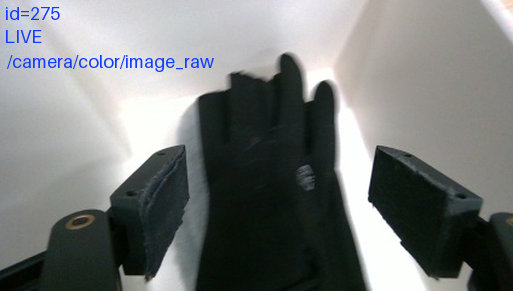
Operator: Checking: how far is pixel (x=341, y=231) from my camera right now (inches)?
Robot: 8.3
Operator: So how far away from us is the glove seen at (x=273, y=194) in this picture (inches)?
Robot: 8.0
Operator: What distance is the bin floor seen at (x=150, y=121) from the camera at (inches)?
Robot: 9.7
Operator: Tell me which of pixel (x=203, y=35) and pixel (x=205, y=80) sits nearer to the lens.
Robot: pixel (x=203, y=35)
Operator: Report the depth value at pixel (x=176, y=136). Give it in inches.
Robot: 9.5
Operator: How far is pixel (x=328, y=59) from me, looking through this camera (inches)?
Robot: 10.0
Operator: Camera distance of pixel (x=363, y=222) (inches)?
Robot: 8.8
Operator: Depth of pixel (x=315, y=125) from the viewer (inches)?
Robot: 9.0
